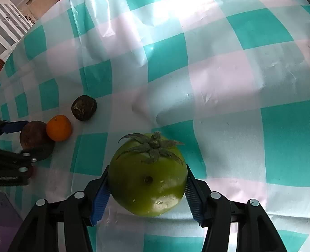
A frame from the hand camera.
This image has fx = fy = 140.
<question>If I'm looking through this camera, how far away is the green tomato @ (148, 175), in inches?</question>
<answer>About 3.0 in.</answer>
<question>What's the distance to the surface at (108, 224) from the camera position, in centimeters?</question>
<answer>About 11.4 cm.</answer>
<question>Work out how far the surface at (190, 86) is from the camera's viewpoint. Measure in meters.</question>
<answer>About 0.122 m.</answer>
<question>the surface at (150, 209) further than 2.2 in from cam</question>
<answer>Yes.</answer>
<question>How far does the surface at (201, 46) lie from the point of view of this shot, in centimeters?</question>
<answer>About 11.6 cm.</answer>
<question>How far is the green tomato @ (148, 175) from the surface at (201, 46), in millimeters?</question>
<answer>About 125 mm.</answer>
